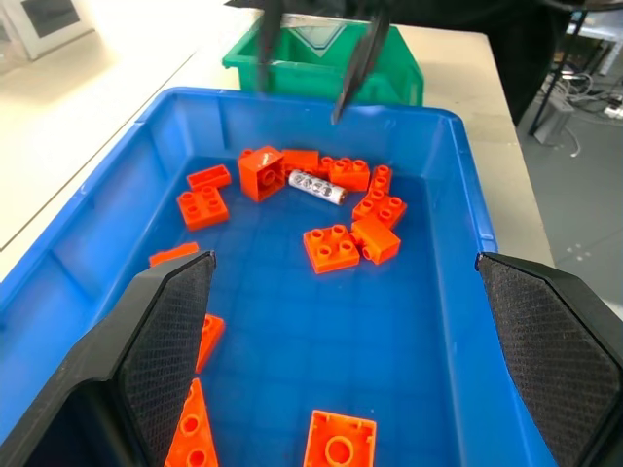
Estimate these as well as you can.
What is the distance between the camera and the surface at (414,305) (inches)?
9.1 in
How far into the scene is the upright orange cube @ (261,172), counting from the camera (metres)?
0.282 m
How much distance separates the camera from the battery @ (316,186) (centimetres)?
28.6 cm
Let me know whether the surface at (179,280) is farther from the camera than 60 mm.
yes
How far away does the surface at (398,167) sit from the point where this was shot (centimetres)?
31.4 cm
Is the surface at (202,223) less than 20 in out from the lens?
yes
